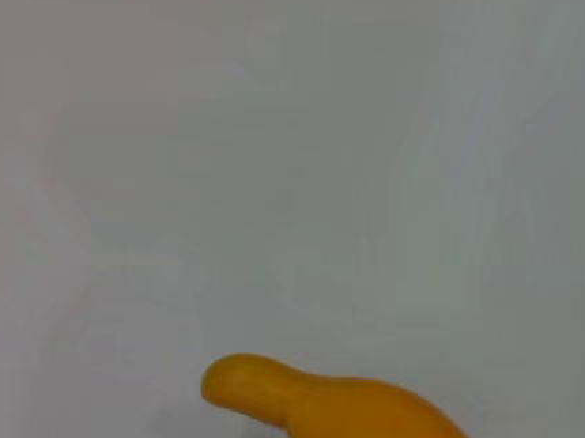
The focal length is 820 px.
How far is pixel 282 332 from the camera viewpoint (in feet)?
0.902

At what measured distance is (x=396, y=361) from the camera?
0.877 ft

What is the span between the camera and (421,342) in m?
0.271

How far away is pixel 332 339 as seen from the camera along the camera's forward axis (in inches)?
10.73

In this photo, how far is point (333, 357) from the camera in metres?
0.269
